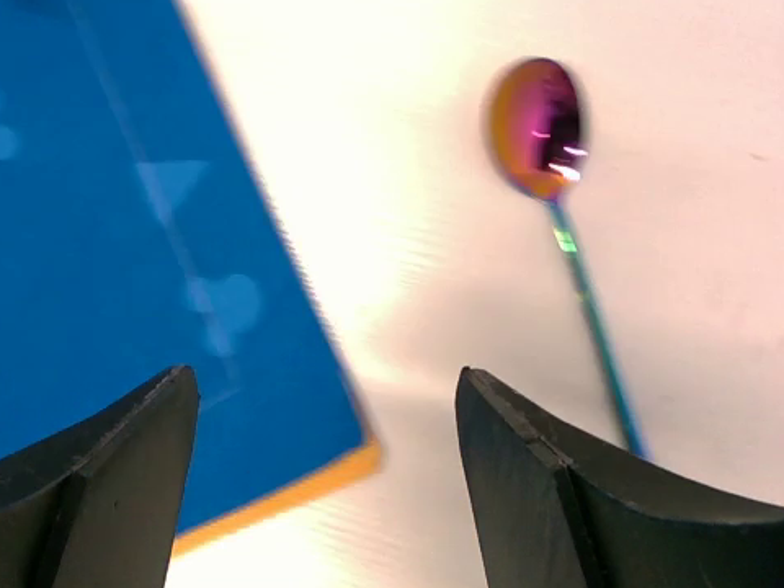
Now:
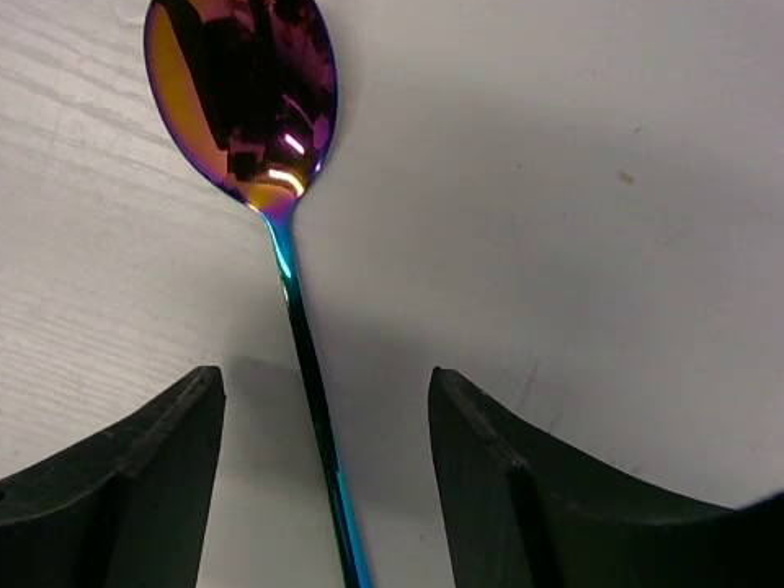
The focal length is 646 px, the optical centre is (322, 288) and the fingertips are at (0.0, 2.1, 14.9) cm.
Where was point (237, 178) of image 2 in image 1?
[530, 170]
